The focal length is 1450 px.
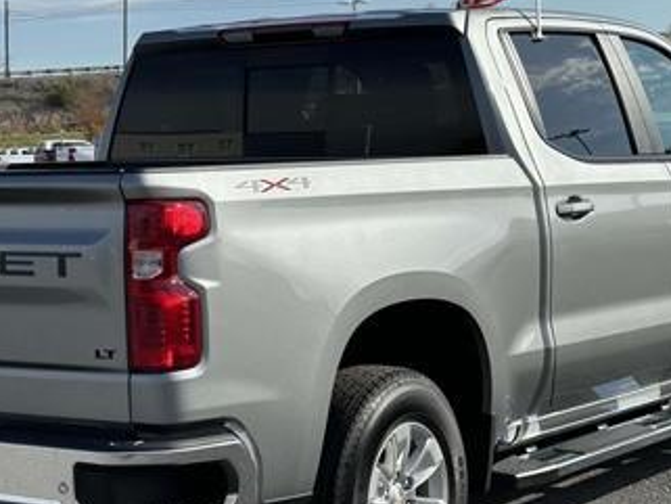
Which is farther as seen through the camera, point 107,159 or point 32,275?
point 107,159

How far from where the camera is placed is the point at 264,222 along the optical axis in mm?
4015

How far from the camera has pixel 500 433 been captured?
5.05 m

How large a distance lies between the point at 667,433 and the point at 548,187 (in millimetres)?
1253

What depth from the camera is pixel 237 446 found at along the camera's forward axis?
391 cm

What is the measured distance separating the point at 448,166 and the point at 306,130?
988 mm

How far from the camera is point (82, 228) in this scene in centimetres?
384

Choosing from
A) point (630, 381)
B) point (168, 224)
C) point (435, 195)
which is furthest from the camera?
point (630, 381)

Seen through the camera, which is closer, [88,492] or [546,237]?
[88,492]

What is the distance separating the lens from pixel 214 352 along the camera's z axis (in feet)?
12.7

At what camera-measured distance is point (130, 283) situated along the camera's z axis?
3.78m

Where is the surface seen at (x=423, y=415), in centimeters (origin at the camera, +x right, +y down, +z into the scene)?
(27, 51, 461)

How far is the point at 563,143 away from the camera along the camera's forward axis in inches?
215

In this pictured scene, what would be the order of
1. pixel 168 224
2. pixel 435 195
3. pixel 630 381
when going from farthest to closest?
pixel 630 381 → pixel 435 195 → pixel 168 224

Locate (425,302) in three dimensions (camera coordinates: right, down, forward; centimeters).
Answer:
(29, 16, 471)

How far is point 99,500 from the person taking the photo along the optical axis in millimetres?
3799

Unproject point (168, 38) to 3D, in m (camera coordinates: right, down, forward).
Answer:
(-0.69, -0.88, 5.92)

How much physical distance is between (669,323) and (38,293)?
9.61 feet

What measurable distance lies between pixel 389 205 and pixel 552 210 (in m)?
0.93

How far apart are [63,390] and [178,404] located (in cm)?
33

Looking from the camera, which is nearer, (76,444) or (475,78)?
(76,444)

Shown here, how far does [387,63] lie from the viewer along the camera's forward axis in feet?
17.8

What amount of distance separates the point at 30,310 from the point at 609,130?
277cm
